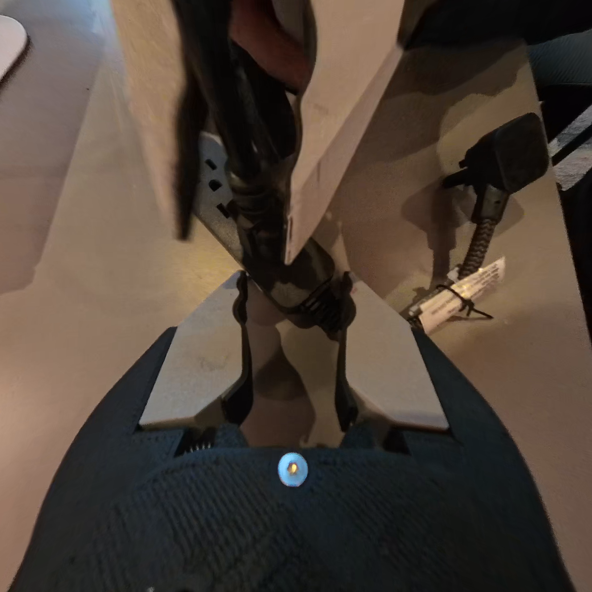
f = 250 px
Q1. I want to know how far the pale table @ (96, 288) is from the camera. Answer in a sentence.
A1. Its depth is about 15.4 centimeters.

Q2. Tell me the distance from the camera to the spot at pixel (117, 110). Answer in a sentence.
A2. It's 18.6 centimeters away.

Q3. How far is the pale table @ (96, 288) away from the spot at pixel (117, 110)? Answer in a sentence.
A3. They're about 13.9 centimeters apart.

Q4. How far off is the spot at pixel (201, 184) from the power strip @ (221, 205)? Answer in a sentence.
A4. I get 1.8 centimeters.

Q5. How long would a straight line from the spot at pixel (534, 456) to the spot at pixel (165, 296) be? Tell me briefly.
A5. Just about 22.3 centimeters.

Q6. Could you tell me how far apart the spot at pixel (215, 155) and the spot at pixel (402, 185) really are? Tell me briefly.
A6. Straight line: 12.3 centimeters.

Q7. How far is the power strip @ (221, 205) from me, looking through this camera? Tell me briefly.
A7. Roughly 14.1 centimeters.

